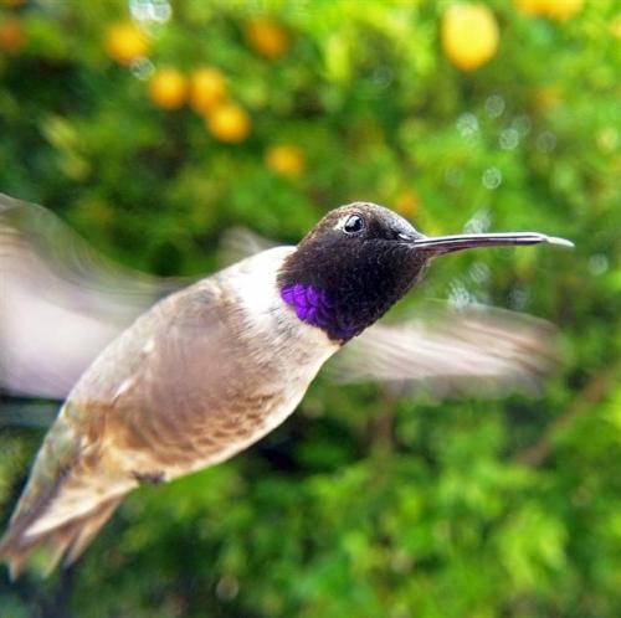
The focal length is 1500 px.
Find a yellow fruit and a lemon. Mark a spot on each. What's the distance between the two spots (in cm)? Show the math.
Yellow fruit: at (206, 89), depth ≈ 175.3 cm
Lemon: at (470, 35), depth ≈ 155.7 cm
Gap across the image ≈ 28.8 cm
Depth gap = 175.3 - 155.7 = 19.6 cm
Total distance = √(gap across the image² + depth gap²) = √(28.8² + 19.6²) = 34.8 cm
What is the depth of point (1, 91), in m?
2.063
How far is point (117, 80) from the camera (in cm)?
207.7
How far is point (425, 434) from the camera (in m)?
2.359
